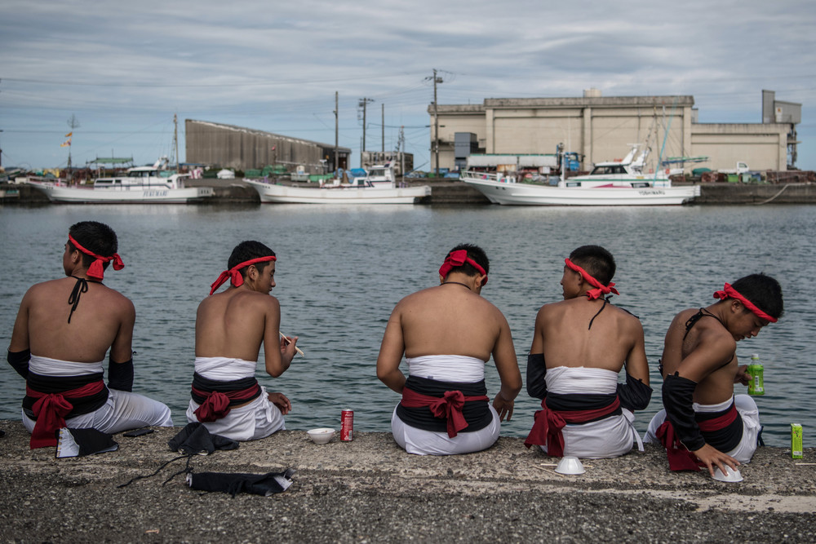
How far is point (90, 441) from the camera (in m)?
4.58
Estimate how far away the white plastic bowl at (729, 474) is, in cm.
412.1
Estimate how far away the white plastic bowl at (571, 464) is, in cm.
427.0
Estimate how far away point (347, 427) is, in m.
4.99
